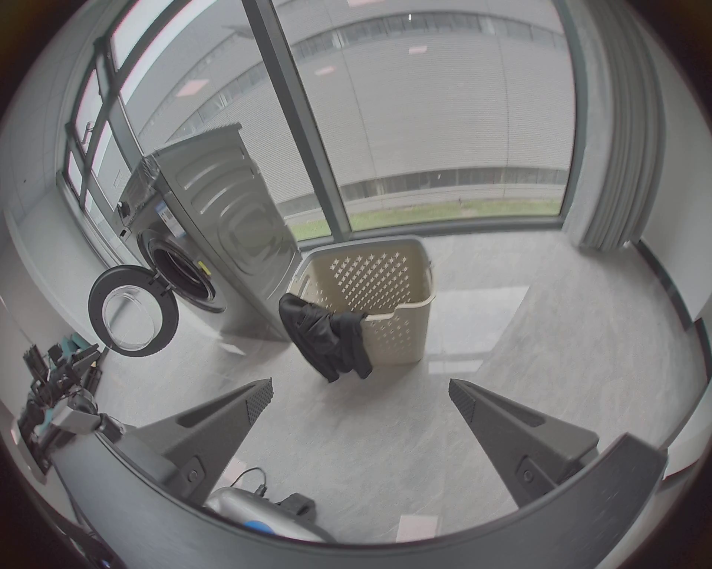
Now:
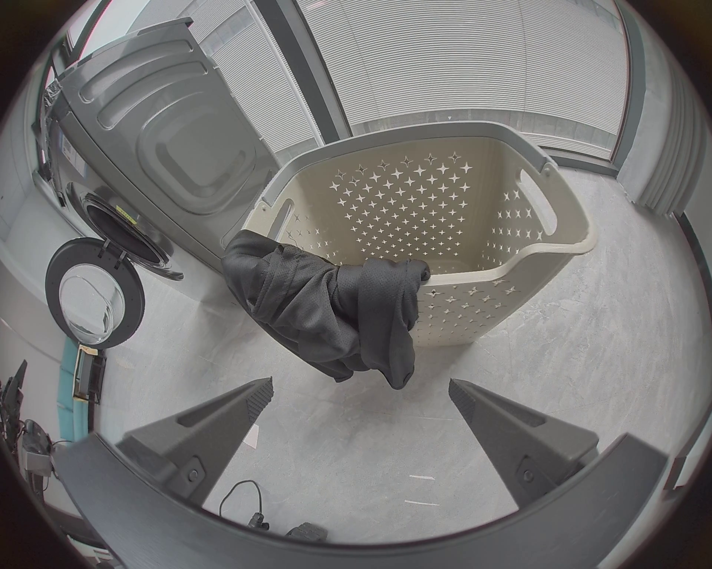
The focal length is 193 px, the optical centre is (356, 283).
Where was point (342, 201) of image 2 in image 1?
[336, 276]
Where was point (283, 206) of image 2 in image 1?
[305, 279]
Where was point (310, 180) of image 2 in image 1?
[319, 263]
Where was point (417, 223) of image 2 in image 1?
[380, 288]
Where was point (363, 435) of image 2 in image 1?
[345, 424]
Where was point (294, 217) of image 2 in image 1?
[309, 284]
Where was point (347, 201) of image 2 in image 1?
[339, 276]
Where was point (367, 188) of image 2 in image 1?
[351, 269]
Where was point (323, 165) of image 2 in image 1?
[327, 256]
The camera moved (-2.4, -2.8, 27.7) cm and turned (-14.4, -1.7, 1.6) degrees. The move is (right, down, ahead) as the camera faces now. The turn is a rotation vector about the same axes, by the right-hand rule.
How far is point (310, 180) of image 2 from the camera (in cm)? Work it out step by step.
In image 1: (319, 263)
Lens distortion: too large to triangulate
Depth by eye ≈ 32.4 cm
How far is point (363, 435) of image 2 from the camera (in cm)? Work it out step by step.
In image 1: (345, 424)
Lens distortion: too large to triangulate
Depth by eye ≈ 35.5 cm
